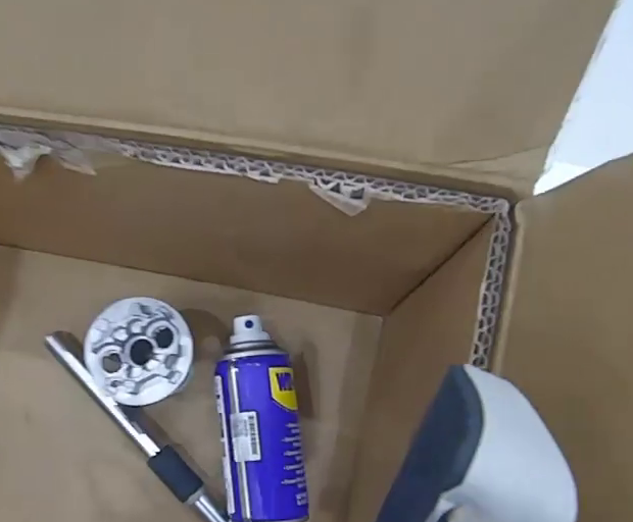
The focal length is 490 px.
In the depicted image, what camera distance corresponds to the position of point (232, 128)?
16.1cm

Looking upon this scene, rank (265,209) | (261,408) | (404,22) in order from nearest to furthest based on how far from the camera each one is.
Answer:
(404,22), (265,209), (261,408)

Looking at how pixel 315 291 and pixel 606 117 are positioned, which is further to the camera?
pixel 606 117

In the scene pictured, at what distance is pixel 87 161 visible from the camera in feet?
0.572

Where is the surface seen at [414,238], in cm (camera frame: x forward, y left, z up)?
(19.9, -3.5, 0.6)

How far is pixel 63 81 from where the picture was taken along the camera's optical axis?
15.6cm

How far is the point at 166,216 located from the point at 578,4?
15.3 cm

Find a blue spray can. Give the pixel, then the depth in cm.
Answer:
[259,452], 24.1 cm

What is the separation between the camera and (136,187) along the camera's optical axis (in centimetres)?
19.0

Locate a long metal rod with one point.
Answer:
(125, 415)

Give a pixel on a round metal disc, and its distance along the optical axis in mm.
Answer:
(136, 350), 244 mm

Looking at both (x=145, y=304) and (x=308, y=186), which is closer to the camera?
(x=308, y=186)

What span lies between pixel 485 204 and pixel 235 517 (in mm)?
188

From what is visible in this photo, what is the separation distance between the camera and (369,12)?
0.475 feet

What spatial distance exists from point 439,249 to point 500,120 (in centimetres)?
6.0

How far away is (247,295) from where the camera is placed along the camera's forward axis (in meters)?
0.306

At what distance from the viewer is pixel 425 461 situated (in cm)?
9.2

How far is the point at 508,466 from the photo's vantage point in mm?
82

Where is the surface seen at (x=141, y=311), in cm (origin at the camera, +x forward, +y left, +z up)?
(25.0, 9.2, -2.8)
